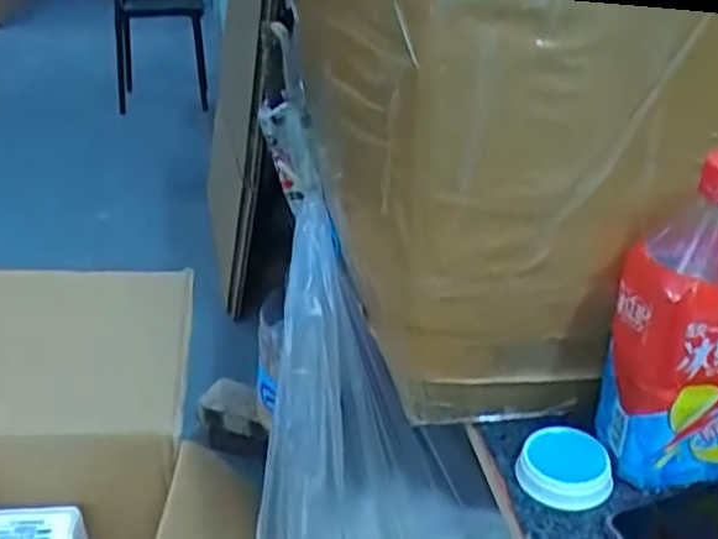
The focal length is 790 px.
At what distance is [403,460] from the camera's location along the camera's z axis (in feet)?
2.52

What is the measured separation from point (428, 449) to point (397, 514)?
71mm

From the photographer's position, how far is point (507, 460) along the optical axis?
1.767 feet

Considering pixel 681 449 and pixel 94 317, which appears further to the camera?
pixel 94 317

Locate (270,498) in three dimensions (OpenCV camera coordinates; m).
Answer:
(-0.076, 0.196, 0.680)

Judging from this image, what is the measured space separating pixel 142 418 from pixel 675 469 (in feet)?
2.96

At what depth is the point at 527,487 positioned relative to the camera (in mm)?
516

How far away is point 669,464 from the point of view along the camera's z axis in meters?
0.49

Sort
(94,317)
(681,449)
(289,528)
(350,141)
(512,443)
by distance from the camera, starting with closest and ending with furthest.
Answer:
1. (681,449)
2. (512,443)
3. (350,141)
4. (289,528)
5. (94,317)

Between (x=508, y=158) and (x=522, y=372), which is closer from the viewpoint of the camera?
(x=508, y=158)

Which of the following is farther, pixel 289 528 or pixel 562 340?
pixel 289 528

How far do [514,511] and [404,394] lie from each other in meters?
0.12

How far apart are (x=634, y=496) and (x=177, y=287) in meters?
0.67

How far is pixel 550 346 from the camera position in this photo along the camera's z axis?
54.0 centimetres

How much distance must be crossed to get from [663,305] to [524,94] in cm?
15.4

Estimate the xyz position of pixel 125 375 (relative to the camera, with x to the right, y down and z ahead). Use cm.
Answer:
(-33.1, 15.0, 113.9)

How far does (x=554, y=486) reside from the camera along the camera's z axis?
50.2 centimetres

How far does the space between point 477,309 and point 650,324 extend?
0.12 meters

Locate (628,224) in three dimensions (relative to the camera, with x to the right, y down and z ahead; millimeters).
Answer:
(172, -29, 498)

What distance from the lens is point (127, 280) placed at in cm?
101.5

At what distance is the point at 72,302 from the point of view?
3.447 feet

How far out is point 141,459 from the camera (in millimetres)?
984

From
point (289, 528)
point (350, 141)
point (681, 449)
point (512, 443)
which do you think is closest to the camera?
point (681, 449)
